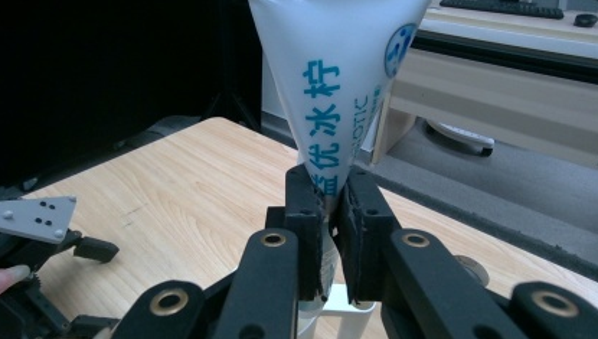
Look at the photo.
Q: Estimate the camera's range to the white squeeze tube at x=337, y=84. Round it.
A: 6 cm
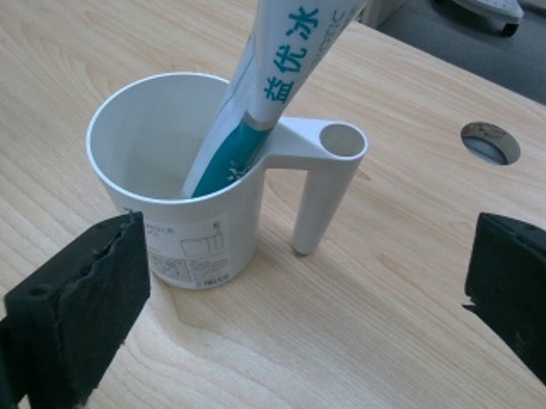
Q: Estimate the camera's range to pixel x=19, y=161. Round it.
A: 26 cm
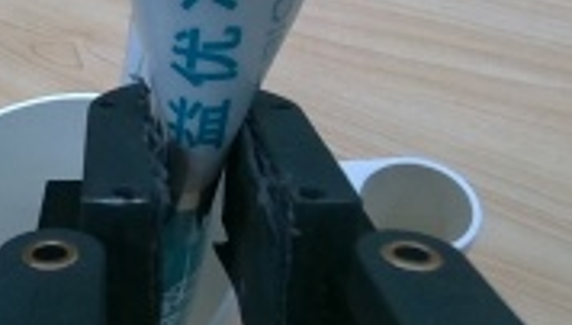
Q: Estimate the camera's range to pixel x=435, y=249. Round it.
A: 8 cm
